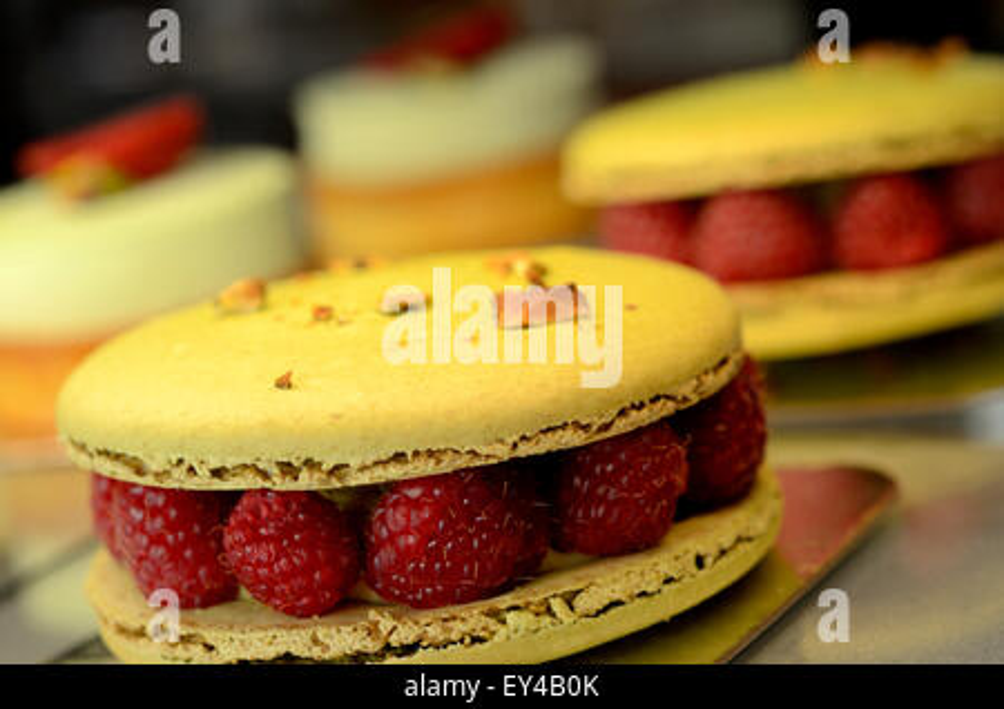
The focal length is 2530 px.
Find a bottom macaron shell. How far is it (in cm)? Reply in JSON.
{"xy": [469, 625], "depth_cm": 28.1}
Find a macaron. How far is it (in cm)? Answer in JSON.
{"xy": [427, 462], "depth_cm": 27.3}
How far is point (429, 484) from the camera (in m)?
0.276
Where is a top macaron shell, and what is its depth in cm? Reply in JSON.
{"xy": [367, 395], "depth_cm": 27.5}
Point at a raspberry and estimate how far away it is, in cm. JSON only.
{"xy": [454, 536], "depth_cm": 27.7}
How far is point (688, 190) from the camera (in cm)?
37.8
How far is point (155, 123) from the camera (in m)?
0.479
